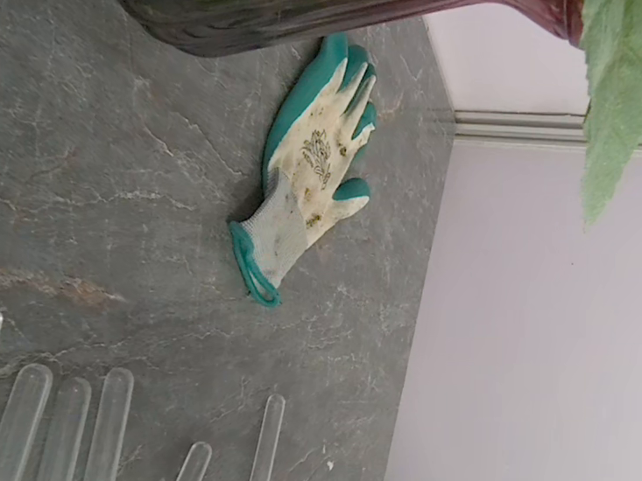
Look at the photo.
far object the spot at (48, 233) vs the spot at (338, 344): the spot at (338, 344)
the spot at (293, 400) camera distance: 49 cm
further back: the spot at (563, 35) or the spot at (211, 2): the spot at (211, 2)
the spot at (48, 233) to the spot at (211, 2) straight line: 12 cm
